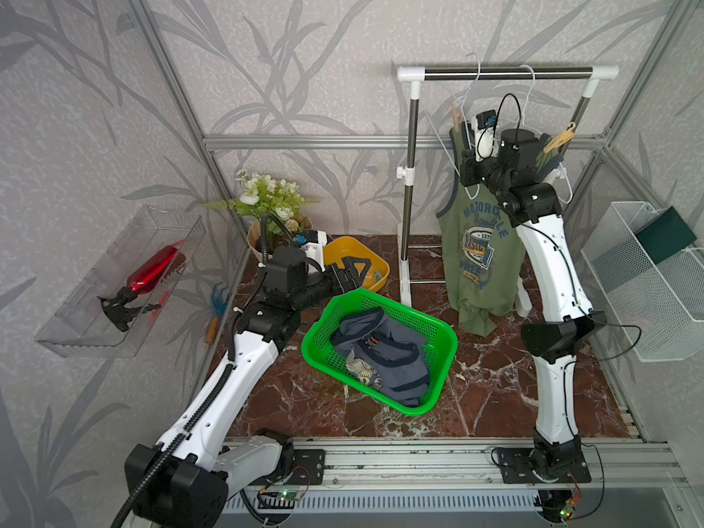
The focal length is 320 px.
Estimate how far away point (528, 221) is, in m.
0.555
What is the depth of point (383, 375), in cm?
82.0
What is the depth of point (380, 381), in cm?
83.2
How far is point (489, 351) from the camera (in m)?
0.942
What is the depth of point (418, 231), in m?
1.233
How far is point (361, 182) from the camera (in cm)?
109.6
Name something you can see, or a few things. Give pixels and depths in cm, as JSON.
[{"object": "navy blue tank top", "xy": [390, 357], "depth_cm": 81.4}, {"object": "white wire mesh basket", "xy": [690, 315], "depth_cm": 59.1}, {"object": "dark green cloth", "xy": [661, 240], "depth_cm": 70.9}, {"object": "green plastic basket", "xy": [440, 338], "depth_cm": 88.5}, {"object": "metal clothes rack", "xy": [591, 75], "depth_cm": 64.4}]
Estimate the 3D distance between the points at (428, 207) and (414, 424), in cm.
71.7
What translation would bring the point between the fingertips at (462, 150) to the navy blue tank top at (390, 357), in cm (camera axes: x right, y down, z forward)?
-17.0, 50.3, 4.7
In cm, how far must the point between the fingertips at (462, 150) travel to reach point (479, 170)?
12.4
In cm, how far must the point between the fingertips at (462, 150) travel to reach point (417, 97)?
16.5
